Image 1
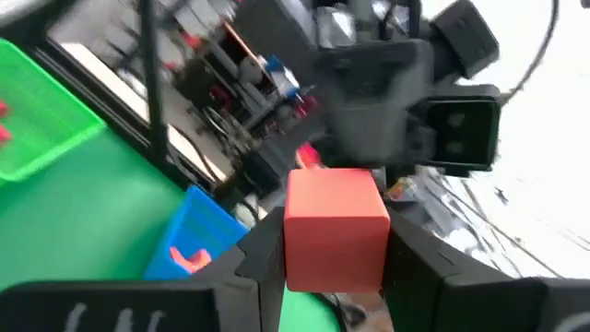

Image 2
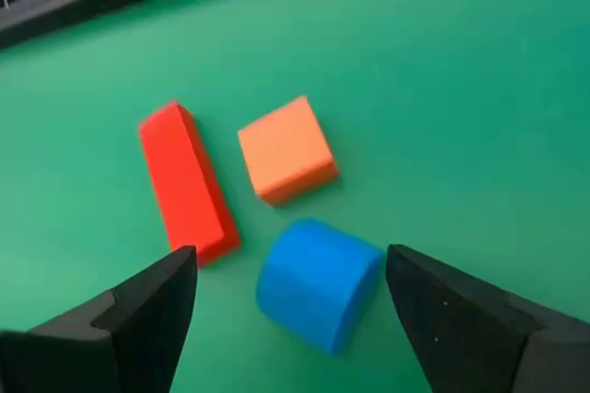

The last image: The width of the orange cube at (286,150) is 1.3 inches.
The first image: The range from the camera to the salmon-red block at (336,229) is 3.3 inches.
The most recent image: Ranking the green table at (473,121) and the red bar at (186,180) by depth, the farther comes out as the red bar.
